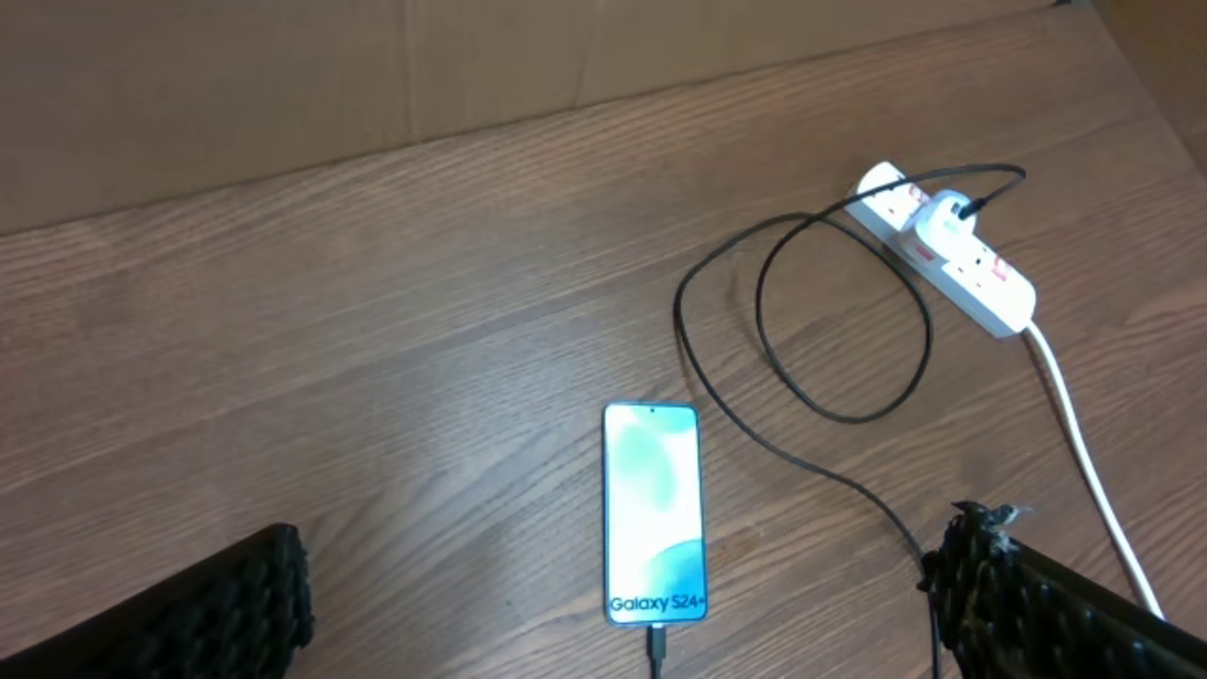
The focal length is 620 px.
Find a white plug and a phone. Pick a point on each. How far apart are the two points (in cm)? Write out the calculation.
White plug: at (915, 223), depth ≈ 54.5 cm
Phone: at (655, 568), depth ≈ 44.5 cm
Gap across the image ≈ 36.2 cm
Depth gap = 54.5 - 44.5 = 10.0 cm
Straight-line distance = √(gap across the image² + depth gap²) = √(36.2² + 10.0²) = 37.6 cm
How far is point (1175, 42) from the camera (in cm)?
74.0
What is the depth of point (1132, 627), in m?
0.065
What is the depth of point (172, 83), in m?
0.357
